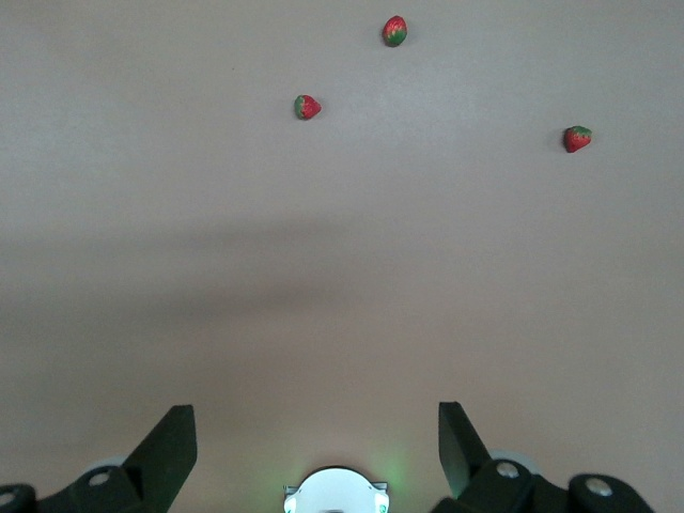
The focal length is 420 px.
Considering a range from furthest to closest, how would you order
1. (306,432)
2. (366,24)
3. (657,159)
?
(306,432) → (657,159) → (366,24)

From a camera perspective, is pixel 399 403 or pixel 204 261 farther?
pixel 399 403

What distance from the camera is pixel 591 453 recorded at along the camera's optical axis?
0.727 metres

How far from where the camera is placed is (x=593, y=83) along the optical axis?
1.903ft

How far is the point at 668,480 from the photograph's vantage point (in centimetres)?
74.0

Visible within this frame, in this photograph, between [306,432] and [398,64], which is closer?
[398,64]

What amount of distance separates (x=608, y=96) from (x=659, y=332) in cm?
38.8

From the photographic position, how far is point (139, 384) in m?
0.693

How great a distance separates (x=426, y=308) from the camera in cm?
66.2

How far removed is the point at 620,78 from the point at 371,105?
1.157ft

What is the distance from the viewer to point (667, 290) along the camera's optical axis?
2.131 ft

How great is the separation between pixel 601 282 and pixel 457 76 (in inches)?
15.37

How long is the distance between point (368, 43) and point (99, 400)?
0.715 meters

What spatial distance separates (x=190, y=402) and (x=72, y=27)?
23.29 inches

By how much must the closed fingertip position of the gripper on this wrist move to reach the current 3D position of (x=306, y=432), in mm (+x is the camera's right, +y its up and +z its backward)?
(-56, -244, -554)

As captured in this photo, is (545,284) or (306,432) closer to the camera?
(545,284)

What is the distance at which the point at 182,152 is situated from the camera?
0.608 metres

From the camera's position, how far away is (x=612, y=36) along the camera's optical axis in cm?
56.4

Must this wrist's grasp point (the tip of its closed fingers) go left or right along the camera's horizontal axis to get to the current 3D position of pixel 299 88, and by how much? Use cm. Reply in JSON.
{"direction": "left", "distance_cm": 5.3}

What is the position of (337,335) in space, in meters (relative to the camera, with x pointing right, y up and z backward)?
(-0.012, -0.125, -0.672)

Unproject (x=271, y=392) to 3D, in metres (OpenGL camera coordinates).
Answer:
(-0.123, -0.227, -0.698)

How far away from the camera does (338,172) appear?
0.614m

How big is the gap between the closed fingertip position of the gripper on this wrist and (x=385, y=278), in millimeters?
493

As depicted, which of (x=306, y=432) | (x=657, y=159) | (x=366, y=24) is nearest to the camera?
(x=366, y=24)

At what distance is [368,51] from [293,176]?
0.203 metres

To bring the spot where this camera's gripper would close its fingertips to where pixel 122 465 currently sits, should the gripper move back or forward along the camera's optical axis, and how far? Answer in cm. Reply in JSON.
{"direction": "back", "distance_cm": 4.7}

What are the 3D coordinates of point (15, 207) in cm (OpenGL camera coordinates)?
(-50.6, 7.7, -62.9)
